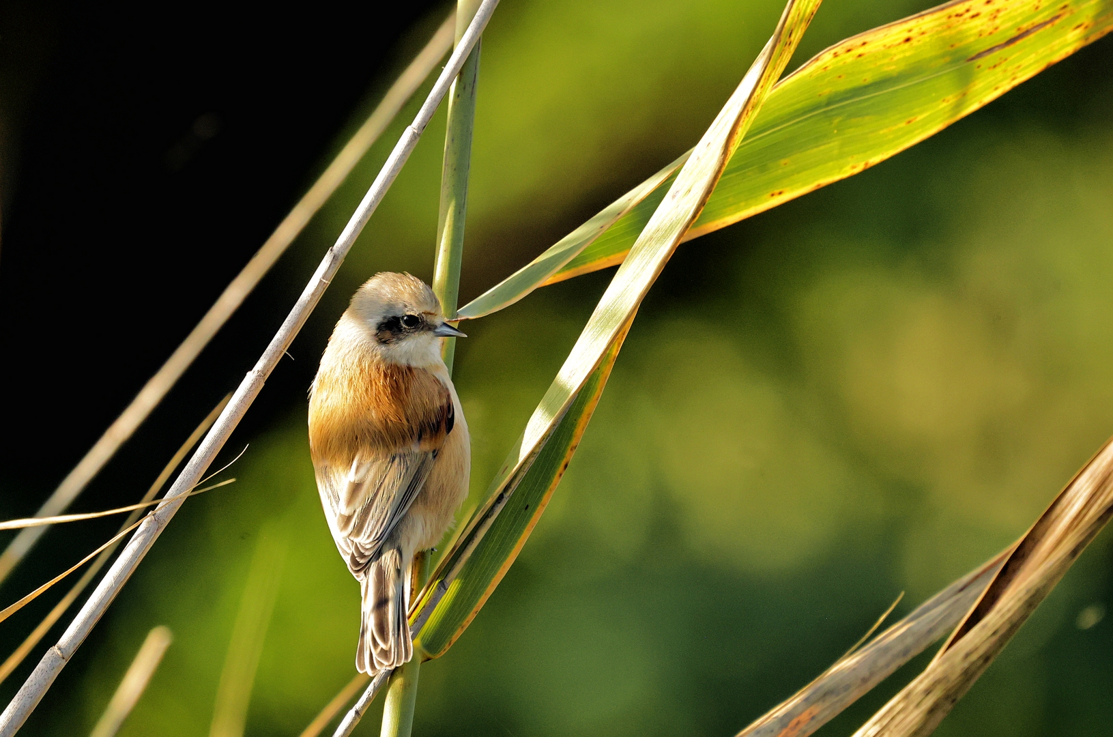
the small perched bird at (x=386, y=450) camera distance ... 26.2 cm
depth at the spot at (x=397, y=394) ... 27.3 cm
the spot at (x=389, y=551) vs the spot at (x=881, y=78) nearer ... the spot at (x=881, y=78)
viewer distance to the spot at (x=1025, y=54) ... 18.9 cm
